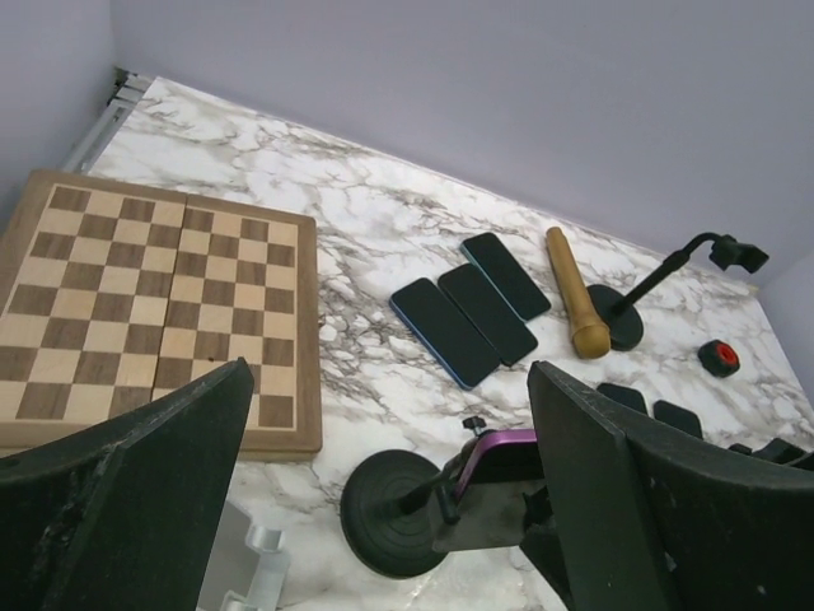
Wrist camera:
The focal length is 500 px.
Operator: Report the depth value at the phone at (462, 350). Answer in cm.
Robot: I'd estimate 59.1 cm.
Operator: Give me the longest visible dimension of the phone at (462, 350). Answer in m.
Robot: Looks like 0.145 m.
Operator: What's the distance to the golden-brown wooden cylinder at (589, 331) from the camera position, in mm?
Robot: Somewhere near 650 mm.
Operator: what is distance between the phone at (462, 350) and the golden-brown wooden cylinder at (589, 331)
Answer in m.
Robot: Close to 0.184 m.
